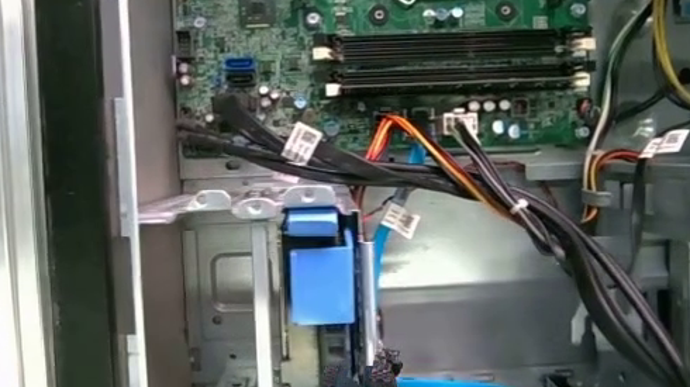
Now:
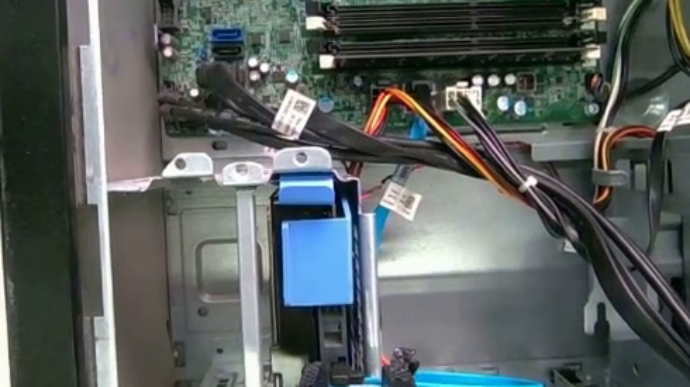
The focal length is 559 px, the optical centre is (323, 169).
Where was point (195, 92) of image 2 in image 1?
[210, 117]
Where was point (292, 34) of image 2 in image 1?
[300, 62]
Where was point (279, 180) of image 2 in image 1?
[288, 213]
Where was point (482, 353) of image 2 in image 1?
[479, 361]
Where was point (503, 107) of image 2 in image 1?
[498, 130]
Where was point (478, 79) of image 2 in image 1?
[474, 105]
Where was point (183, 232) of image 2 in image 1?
[199, 246]
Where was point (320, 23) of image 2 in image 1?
[326, 53]
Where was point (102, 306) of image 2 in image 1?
[134, 325]
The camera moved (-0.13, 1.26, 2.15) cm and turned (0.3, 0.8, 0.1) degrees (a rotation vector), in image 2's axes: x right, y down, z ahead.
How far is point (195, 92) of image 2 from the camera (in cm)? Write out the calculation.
Same point in image 1: (210, 117)
Lens distortion: small
With the camera's turn undone = (210, 117) rotated by (-0.3, -0.8, -0.1) degrees = (202, 120)
Shift in y = 120 - 92 = 28 px
Pixels from centre = 120 - 169 = -49 px
Depth = (focal length · move down - pixels from centre · move ahead) / shift = (559 · 1.26 - (-49) · 2.15) / 28 = (704.34 - (-105.35)) / 28 = 809.69 / 28 = 28.9 cm
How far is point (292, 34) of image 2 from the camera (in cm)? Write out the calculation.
Same point in image 1: (300, 62)
Lens distortion: small
With the camera's turn undone = (300, 62) rotated by (-0.3, -0.8, -0.1) degrees = (292, 65)
Shift in y = 65 - 34 = 31 px
Pixels from centre = 65 - 169 = -104 px
Depth = (focal length · move down - pixels from centre · move ahead) / shift = (559 · 1.26 - (-104) · 2.15) / 31 = (704.34 - (-223.6)) / 31 = 927.94 / 31 = 29.9 cm
